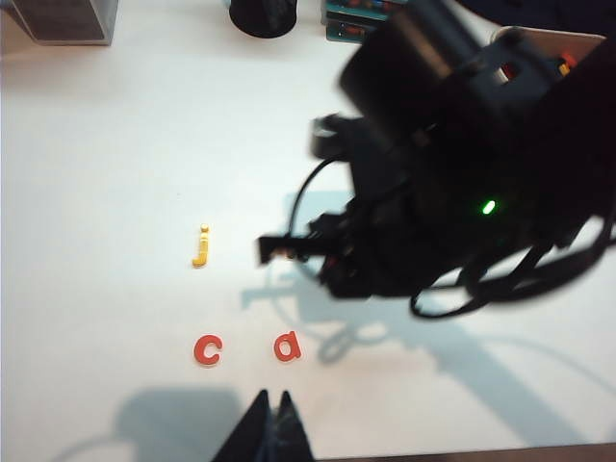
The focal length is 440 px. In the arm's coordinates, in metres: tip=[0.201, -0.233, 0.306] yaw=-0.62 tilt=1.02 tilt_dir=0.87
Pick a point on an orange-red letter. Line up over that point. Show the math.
Orange-red letter: pixel (290, 337)
Where the gripper would land: (254, 458)
Error right in the picture ≈ 0.023 m
Error up in the picture ≈ 0.094 m
Picture right, in the arm's axes = (cos(yaw), sin(yaw)) = (cos(-0.62), sin(-0.62)) = (0.814, -0.581)
Picture up, in the arm's axes = (-sin(yaw), cos(yaw)) = (0.581, 0.814)
Move = error right × picture right + error up × picture up = 0.023 × (0.814, -0.581) + 0.094 × (0.581, 0.814) = (0.073, 0.063) m
Goal = tip + move = (0.201, -0.233) + (0.073, 0.063) = (0.274, -0.170) m
Length of the move = √(0.073² + 0.063²) = 0.096 m
Lined up before the move (within 0.02 m)? 0.096 ≥ 0.02, so no
